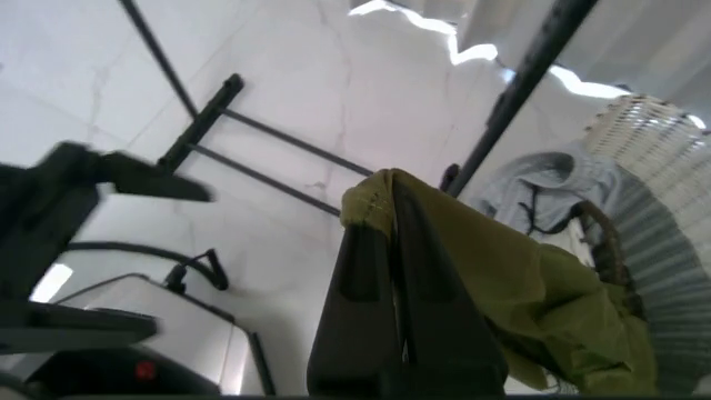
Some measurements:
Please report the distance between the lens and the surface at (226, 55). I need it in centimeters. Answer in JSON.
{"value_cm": 118.7}

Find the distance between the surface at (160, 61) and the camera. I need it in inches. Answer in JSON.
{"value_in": 32.9}

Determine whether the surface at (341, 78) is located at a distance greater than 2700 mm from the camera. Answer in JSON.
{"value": false}

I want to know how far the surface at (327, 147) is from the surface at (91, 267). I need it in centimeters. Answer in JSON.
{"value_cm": 67.2}

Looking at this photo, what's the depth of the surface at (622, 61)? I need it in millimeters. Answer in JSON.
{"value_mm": 1051}

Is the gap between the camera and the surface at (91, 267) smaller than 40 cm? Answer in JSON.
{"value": false}

